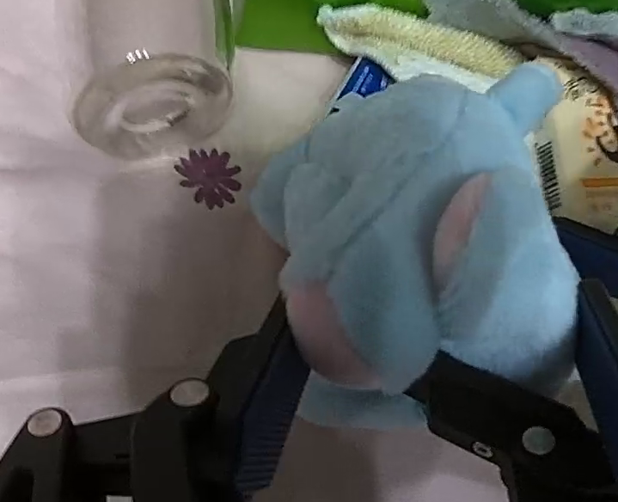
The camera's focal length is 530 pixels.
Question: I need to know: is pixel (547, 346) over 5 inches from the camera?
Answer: no

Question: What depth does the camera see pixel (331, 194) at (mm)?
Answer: Approximately 108 millimeters.

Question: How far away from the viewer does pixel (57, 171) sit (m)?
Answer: Pixel (57, 171) sits about 0.166 meters away.

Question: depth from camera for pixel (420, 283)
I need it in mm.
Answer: I'd say 94 millimeters.

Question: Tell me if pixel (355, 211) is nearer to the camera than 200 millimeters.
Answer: yes

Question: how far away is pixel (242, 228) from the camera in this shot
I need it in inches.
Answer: 7.0 inches.

